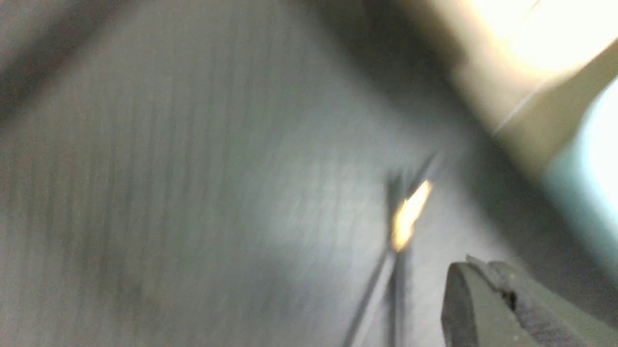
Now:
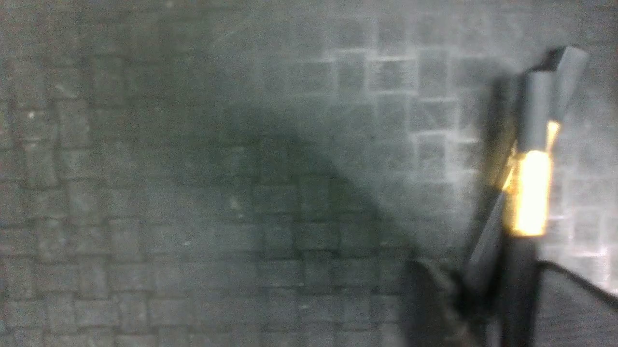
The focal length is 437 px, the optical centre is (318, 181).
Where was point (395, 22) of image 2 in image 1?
[345, 153]
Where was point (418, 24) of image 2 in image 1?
[355, 154]
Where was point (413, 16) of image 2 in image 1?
[353, 151]
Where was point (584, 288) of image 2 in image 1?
on the gripper
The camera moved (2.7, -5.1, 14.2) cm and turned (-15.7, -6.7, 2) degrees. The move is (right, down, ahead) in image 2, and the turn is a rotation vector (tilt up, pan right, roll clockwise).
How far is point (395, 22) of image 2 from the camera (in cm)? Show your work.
In image 1: (345, 153)
Lens distortion: small
With the camera's turn undone = (345, 153) rotated by (15.7, 6.7, -2) degrees = (397, 24)
Parallax in x = 397 - 395 = 2 px, too small to triangulate
Estimated depth: about 12.2 cm
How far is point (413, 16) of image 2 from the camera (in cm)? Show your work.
In image 1: (353, 151)
Lens distortion: small
With the camera's turn undone = (353, 151) rotated by (15.7, 6.7, -2) degrees = (406, 21)
Parallax in x = 406 - 413 = -7 px, too small to triangulate
Estimated depth: about 12.1 cm
